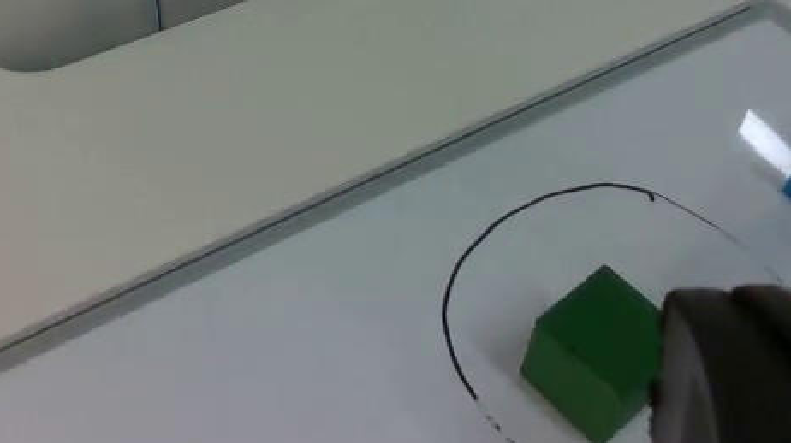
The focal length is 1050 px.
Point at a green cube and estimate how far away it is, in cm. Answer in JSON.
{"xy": [594, 346], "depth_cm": 46.5}
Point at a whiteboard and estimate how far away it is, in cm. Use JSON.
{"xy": [290, 346], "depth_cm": 51.7}
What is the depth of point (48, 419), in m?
0.489
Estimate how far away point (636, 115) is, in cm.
63.0
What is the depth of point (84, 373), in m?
0.505
